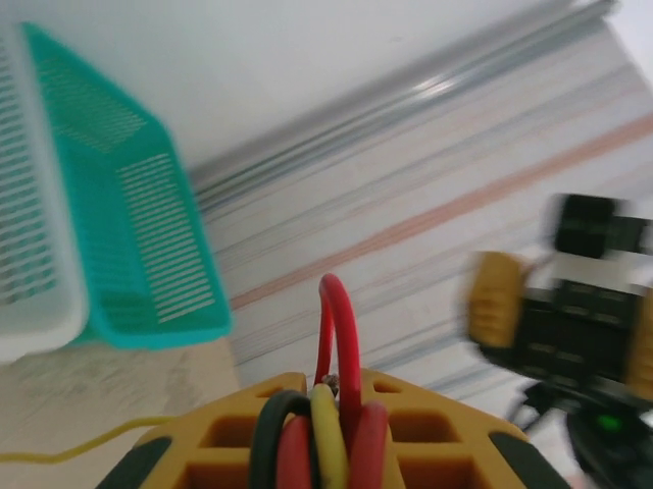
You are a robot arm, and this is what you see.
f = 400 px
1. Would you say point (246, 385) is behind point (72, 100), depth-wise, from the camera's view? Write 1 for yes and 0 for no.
1
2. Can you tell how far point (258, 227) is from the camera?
866 mm
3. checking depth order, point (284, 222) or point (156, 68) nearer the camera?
Point (156, 68)
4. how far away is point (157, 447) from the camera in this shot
61 mm
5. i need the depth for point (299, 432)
64 mm
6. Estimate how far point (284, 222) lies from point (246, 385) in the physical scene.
346 mm
